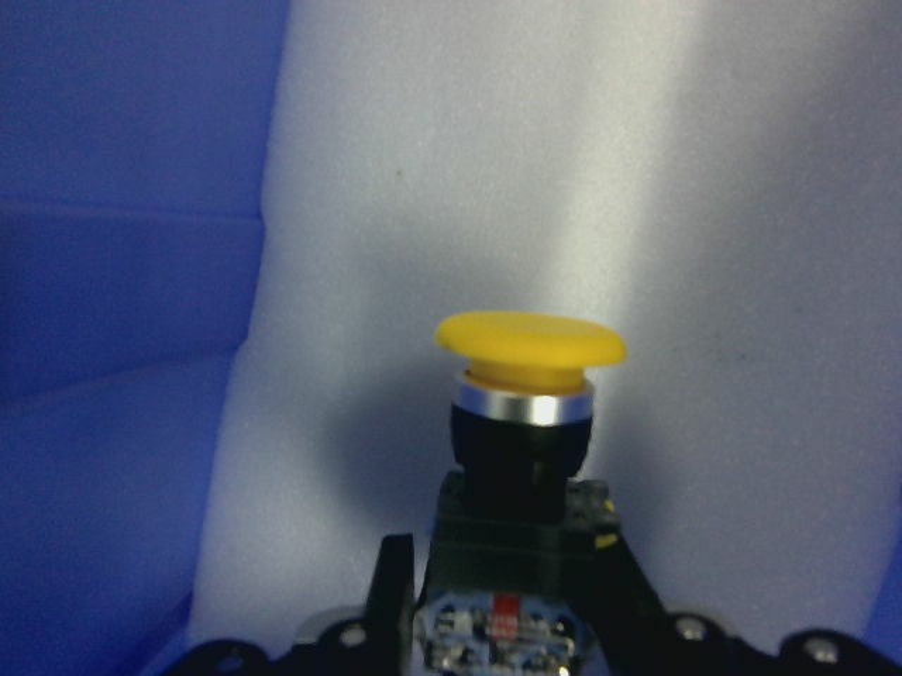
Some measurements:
**What's the spacing between the jaw tips and the yellow button located at (x=517, y=351)?**
0.063m

